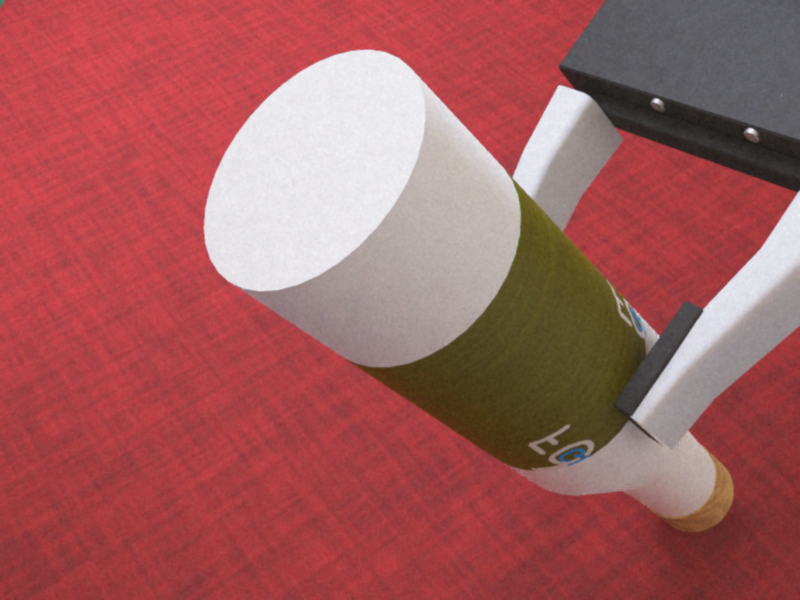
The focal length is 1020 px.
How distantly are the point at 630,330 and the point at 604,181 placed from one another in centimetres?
24.4

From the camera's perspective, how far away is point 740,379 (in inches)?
16.86

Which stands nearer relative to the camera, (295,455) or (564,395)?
(564,395)

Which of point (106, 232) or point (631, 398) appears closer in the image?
point (631, 398)

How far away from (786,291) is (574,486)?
0.269ft

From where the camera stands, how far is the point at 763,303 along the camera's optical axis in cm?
26.1

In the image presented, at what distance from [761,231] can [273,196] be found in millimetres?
327

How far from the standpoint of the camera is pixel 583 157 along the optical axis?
1.089 ft

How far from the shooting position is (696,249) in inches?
18.76

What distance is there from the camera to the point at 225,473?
0.408m

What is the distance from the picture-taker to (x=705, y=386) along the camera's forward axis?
0.895 feet

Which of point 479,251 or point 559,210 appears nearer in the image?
point 479,251

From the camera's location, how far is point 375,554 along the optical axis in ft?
1.257

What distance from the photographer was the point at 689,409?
274mm

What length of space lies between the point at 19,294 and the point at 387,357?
29.9 centimetres

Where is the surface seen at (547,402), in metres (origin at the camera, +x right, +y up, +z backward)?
(0.037, -0.026, -0.257)

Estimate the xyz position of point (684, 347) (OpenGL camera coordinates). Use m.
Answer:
(0.074, -0.012, -0.268)
